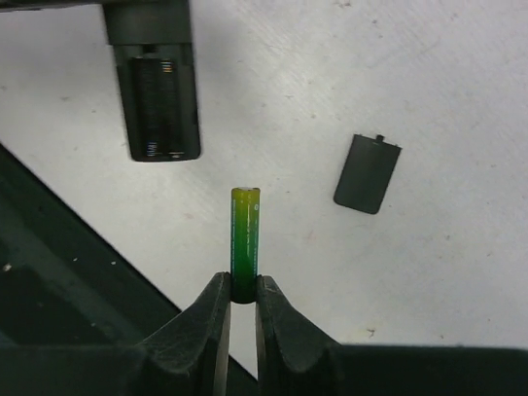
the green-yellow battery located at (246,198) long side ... 4.2 centimetres
